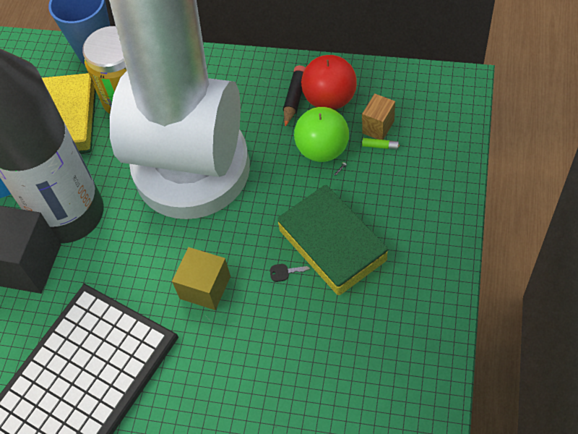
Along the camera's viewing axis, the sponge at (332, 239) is 96 centimetres out.
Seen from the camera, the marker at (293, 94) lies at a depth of 108 centimetres.
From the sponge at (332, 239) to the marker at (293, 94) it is 22 centimetres.
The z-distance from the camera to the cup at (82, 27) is 107 centimetres.
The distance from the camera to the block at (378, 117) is 102 centimetres.
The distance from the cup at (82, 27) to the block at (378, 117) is 39 centimetres.
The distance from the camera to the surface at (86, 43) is 103 centimetres.
